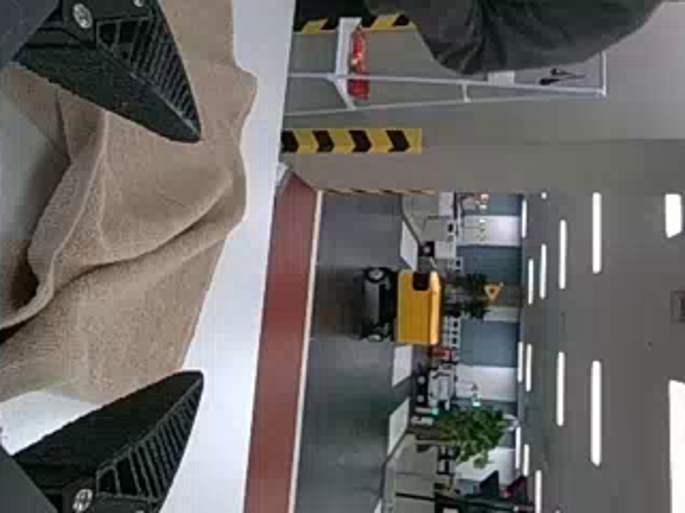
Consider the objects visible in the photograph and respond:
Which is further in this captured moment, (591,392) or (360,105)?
(591,392)

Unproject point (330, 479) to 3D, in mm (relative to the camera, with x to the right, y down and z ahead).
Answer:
(-88, 1828, 3818)

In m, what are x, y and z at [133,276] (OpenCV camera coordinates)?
(-0.165, 0.016, 0.386)

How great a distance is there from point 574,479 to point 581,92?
22.119 feet

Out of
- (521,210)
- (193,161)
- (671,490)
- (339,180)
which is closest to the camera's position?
(193,161)

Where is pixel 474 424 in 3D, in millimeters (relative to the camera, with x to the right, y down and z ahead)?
(2545, 3239, 8756)

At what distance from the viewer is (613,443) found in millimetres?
5015

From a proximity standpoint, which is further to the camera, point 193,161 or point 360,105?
point 360,105

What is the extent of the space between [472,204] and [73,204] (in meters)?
10.175

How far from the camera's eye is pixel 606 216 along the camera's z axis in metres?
5.648

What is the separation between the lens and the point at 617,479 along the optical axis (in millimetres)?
4797

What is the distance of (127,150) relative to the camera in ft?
1.242

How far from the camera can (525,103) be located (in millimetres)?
2080

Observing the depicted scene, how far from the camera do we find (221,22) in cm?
48.9

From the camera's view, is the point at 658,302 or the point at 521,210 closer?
the point at 658,302

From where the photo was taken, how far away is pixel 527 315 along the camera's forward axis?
9.593m

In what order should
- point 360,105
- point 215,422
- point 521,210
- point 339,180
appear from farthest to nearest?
point 521,210
point 339,180
point 360,105
point 215,422

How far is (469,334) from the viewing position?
33.114ft

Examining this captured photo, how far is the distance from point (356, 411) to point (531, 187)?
9.595ft

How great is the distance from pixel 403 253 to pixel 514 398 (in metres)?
4.817

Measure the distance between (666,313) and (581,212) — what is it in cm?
356.4

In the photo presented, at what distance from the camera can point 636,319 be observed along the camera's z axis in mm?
4465

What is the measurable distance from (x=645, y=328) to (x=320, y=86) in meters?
3.856
